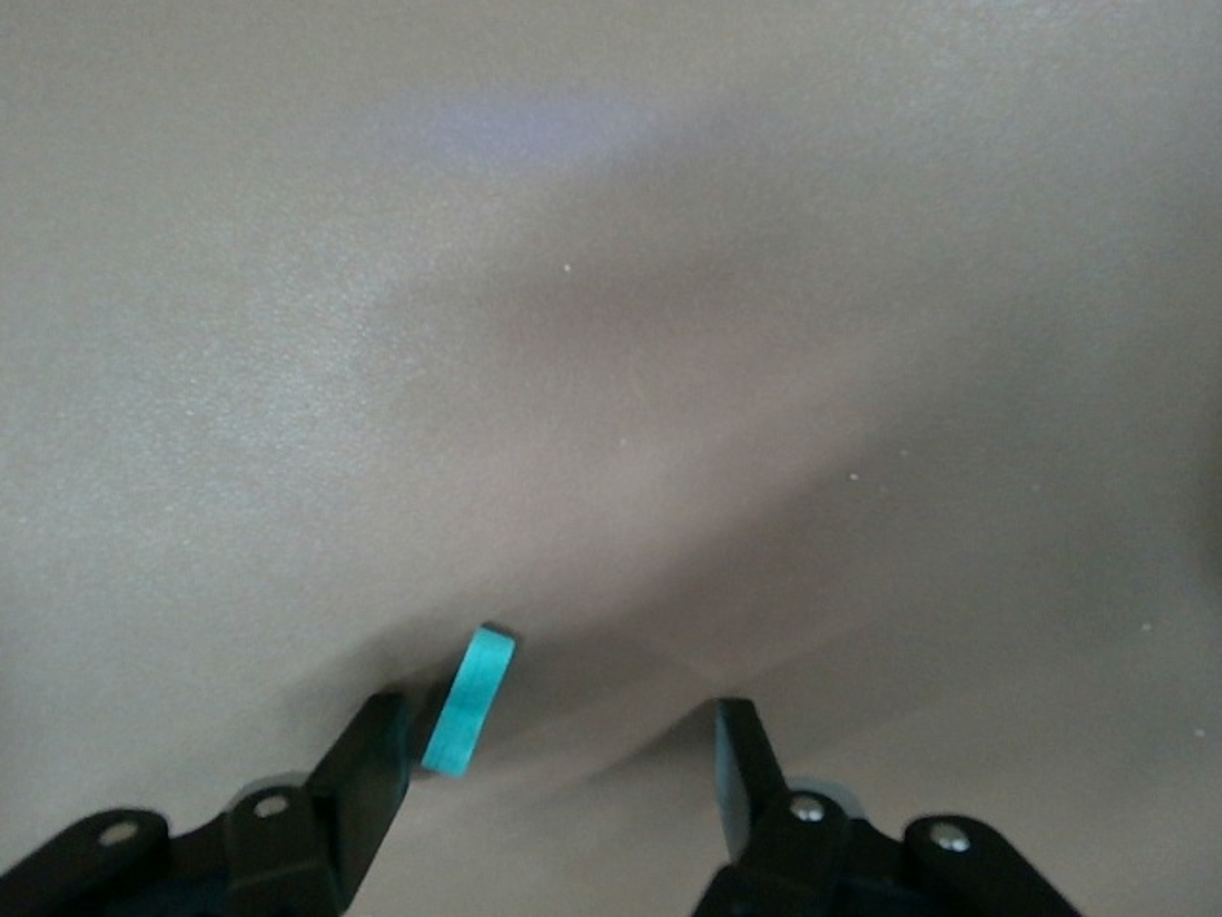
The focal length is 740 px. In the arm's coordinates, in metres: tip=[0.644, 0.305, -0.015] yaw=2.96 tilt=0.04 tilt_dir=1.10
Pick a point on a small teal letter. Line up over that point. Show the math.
Small teal letter: pixel (470, 703)
Spot straight below the gripper: (567, 730)
Gap right in the image ~ -0.016 m
Gap up in the image ~ 0.017 m
Image right, in the arm's axes = (cos(yaw), sin(yaw)) = (cos(2.96), sin(2.96)) = (-0.984, 0.181)
Image up, in the arm's axes = (-sin(yaw), cos(yaw)) = (-0.181, -0.984)
Move = gap right * image right + gap up * image up = -0.016 * (-0.984, 0.181) + 0.017 * (-0.181, -0.984) = (0.013, -0.020) m
Goal = tip + move = (0.644, 0.305) + (0.013, -0.020) = (0.657, 0.285) m
Length of the move = sqrt(0.013**2 + (-0.020)**2) = 0.024 m
Lined up to begin with (within 0.02 m)? 0.024 >= 0.02, so no
